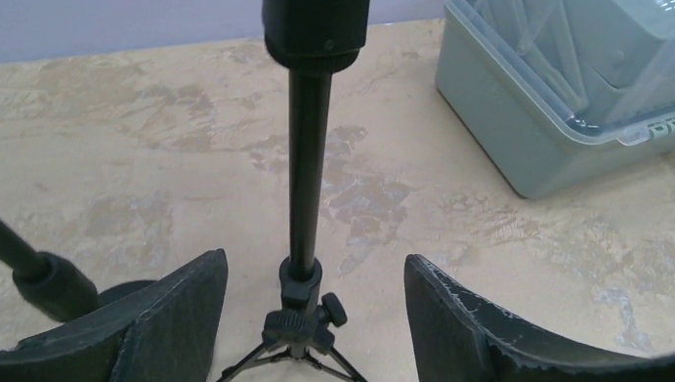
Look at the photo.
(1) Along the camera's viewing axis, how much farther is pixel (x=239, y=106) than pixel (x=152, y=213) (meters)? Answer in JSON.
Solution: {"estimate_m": 0.085}
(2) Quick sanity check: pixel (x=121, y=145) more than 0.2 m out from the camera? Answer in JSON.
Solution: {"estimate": true}
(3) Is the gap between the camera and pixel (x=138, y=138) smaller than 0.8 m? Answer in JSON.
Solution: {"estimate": true}
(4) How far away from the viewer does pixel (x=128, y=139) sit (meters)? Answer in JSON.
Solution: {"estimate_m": 0.424}
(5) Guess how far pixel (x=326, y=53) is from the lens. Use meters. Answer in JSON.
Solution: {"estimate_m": 0.086}
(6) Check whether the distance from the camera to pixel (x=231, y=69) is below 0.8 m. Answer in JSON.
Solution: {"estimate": true}
